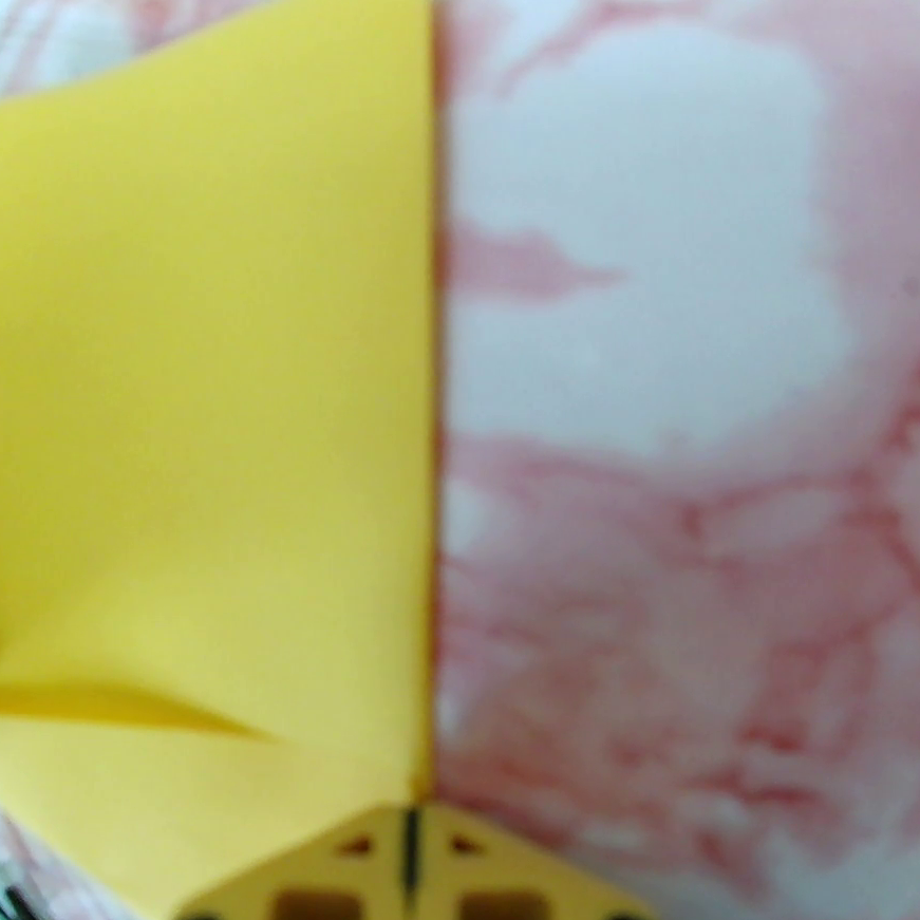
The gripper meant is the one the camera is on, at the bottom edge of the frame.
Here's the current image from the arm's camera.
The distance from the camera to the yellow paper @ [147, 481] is 0.09 metres.
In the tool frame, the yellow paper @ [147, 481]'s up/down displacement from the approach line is 0.04 metres up.
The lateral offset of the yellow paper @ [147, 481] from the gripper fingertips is 0.04 metres left.
